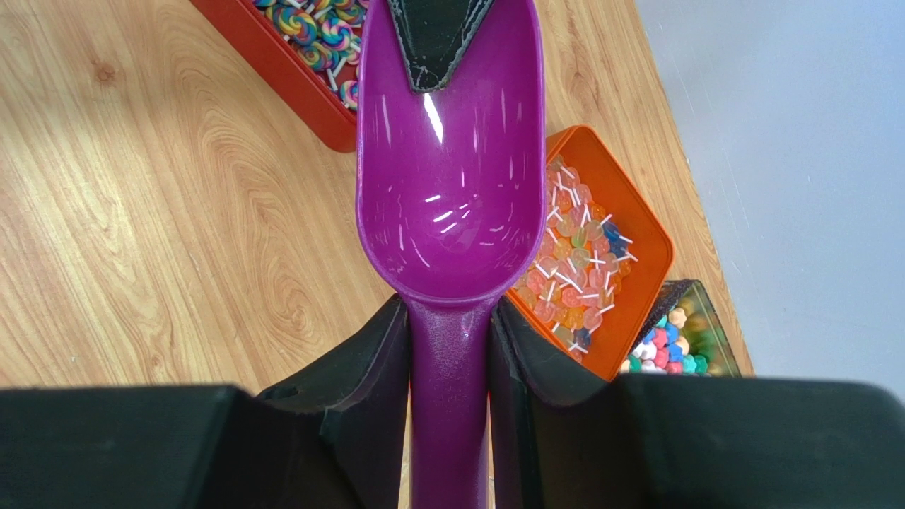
I need to know whether the purple scoop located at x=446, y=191 is less than 0.09 meters from the hand's fingertips. Format: JSON
Answer: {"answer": true}
How far ahead of the fingertips is the orange tray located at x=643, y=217, measured along the gripper's pointing direction? [m] No need to be exact. Format: JSON
Answer: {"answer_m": 0.25}
Tell me the sideways distance I'd have to cover to line up with the orange tray. [m] No need to be exact. Format: JSON Use signs: + is right.
Answer: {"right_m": 0.21}
